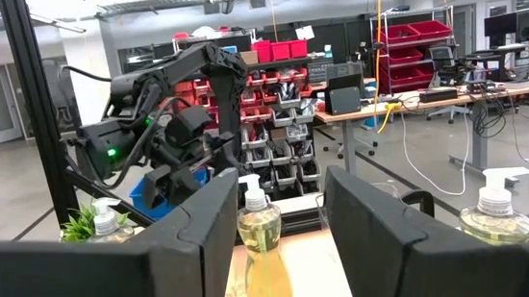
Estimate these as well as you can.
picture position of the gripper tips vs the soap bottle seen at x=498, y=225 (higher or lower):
Higher.
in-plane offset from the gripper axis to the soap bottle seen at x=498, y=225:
Right by 24.2 centimeters, down by 14.7 centimeters.
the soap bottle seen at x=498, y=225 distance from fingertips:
32.5 centimeters.
